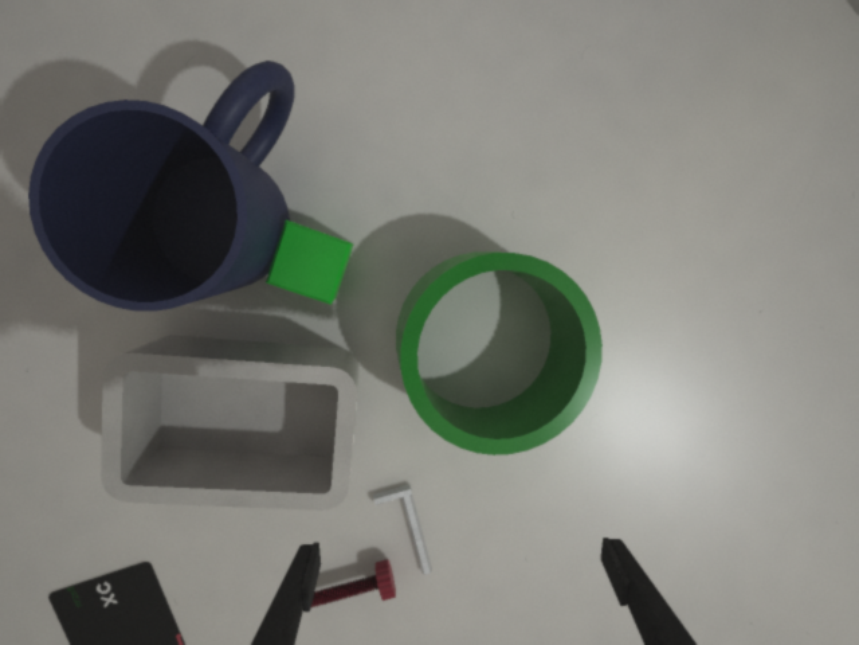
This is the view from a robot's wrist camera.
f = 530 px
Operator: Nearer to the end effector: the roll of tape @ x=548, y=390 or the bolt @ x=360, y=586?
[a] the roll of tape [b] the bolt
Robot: a
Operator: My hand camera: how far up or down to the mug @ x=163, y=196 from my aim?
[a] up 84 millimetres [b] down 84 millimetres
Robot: a
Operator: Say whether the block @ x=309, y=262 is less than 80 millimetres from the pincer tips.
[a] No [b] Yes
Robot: a
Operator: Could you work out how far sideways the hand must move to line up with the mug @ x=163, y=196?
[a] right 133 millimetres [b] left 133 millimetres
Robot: b
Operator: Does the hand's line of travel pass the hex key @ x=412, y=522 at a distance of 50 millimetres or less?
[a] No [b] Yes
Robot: a
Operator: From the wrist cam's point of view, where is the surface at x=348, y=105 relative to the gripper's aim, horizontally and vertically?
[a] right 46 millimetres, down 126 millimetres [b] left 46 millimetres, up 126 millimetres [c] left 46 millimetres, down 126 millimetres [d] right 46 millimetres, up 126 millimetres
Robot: b
